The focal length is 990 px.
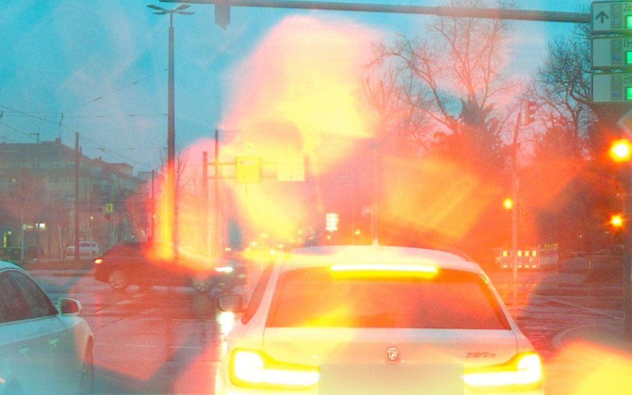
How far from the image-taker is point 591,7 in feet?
54.1

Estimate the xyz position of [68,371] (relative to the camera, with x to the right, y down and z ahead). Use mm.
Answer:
(-1879, 1262, 7475)

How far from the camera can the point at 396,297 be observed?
496cm

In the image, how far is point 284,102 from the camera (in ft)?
227

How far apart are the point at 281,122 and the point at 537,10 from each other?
174 ft

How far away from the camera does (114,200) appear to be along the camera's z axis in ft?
160

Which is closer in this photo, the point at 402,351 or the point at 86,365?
the point at 402,351

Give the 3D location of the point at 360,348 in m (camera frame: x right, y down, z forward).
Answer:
(0.22, 0.71, 4.87)

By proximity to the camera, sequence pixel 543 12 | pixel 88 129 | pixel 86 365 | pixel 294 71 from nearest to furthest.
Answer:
pixel 86 365, pixel 543 12, pixel 88 129, pixel 294 71

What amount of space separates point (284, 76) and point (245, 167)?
660 centimetres

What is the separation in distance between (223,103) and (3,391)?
64.2 metres

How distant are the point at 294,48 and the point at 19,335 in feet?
209

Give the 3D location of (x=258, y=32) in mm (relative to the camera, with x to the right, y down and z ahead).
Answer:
(-4014, -10847, 68743)

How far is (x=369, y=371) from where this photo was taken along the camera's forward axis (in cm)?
488

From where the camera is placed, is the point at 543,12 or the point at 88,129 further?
the point at 88,129

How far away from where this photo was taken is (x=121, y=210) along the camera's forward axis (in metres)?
48.7

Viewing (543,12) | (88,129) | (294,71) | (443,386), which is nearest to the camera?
(443,386)

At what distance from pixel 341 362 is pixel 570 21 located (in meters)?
12.9

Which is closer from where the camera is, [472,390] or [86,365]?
[472,390]

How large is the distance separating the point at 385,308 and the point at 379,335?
5.2 inches

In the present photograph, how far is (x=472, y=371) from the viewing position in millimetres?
4886

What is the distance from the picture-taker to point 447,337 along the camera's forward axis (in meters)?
4.92

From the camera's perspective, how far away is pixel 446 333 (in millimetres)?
4895
